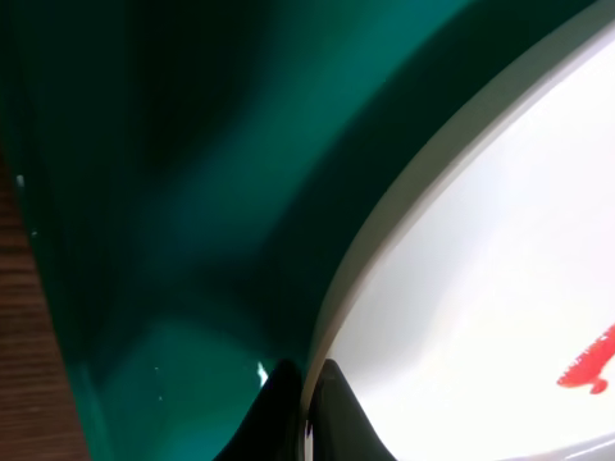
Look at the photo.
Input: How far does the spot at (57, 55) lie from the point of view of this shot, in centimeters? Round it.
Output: 6 cm
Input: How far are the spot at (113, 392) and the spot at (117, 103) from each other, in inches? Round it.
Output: 3 in
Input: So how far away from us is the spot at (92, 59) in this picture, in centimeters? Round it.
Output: 6 cm
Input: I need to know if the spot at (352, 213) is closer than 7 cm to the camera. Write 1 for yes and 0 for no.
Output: 0
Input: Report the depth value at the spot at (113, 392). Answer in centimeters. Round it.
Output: 11 cm
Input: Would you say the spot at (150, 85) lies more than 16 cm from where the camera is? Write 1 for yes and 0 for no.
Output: 0
